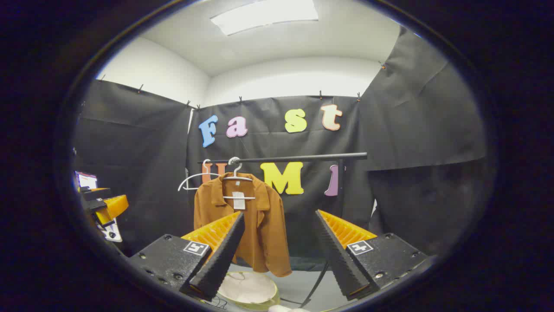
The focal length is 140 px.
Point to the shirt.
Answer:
(259, 225)

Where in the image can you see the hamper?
[251, 288]

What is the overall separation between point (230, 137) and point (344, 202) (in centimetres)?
122.3

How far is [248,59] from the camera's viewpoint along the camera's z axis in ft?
5.809

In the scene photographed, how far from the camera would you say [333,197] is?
3.361 ft

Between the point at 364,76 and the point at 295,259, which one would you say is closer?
the point at 295,259

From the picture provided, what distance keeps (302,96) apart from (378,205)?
4.361 ft

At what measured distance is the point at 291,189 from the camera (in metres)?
1.086

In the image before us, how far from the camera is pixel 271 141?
1.213m

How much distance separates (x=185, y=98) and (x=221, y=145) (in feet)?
4.495

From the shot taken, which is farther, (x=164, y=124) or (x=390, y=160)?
(x=164, y=124)

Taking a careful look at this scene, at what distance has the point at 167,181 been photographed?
101.4cm

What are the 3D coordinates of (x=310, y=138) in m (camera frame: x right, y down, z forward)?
(0.282, -0.203, 1.179)

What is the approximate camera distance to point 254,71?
182.3 centimetres

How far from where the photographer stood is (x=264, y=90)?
1.672m

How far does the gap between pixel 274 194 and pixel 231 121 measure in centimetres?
106.6

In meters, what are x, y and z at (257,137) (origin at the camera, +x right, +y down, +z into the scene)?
(-0.190, -0.230, 1.241)

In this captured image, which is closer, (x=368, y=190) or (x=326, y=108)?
(x=368, y=190)

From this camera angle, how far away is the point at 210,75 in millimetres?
2026
